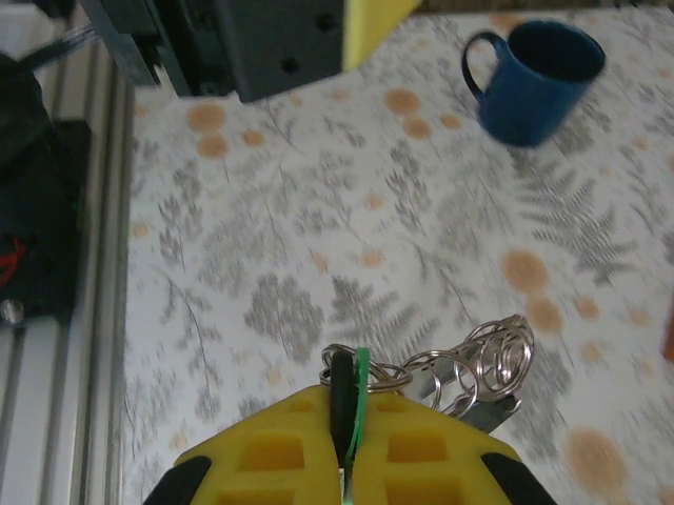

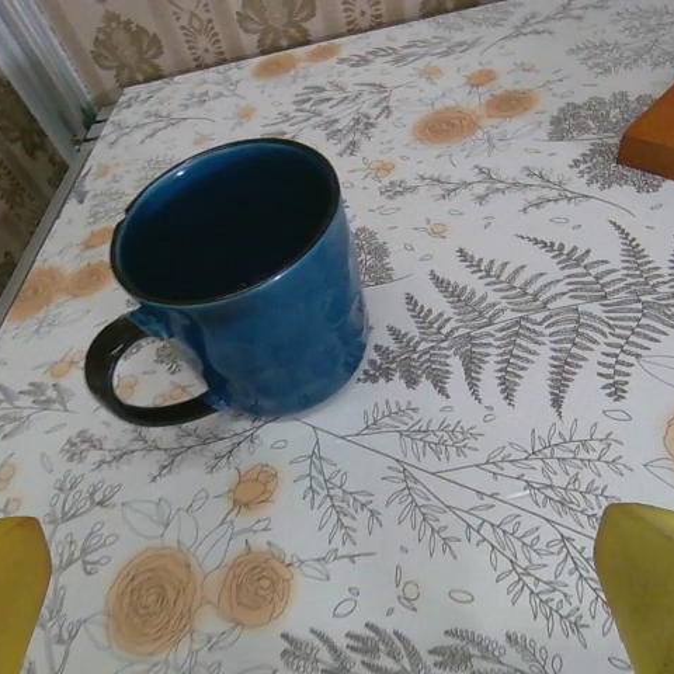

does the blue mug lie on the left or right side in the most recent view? left
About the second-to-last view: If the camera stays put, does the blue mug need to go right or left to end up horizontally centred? left
